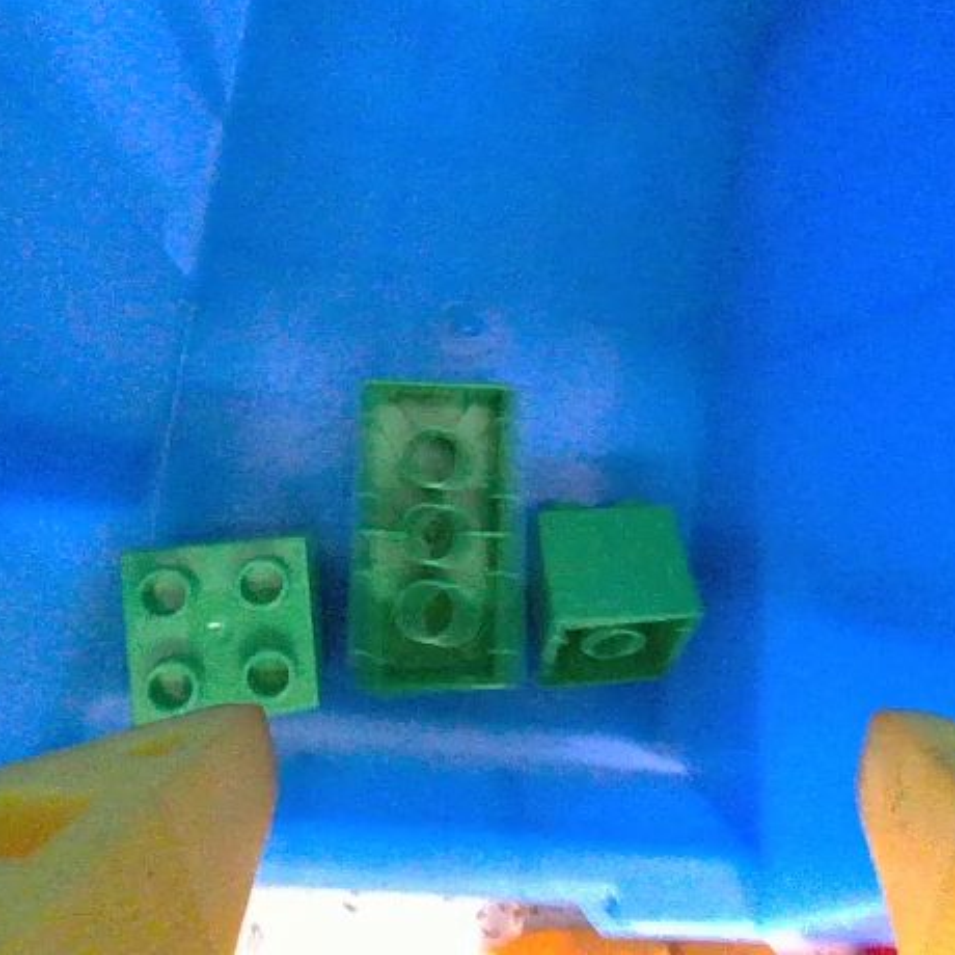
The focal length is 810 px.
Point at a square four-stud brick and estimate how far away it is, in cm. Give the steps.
Location: (225, 630)
Edges: (124, 636), (315, 623)
Size in pixels = sqrt((315 - 124)^2 + (636 - 623)^2) = 191 px
Actual size: about 3.2 cm
Depth = focal length * actual size / size in pixels = 810 * 3.2 / 191 = 13.6 cm
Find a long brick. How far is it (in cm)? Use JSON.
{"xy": [437, 536], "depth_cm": 16.7}
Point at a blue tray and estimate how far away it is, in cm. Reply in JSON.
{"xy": [887, 374], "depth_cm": 13.7}
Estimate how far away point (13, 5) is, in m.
0.099
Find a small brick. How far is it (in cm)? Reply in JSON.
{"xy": [615, 594], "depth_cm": 17.0}
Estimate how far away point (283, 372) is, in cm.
18.4
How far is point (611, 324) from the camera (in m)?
0.202
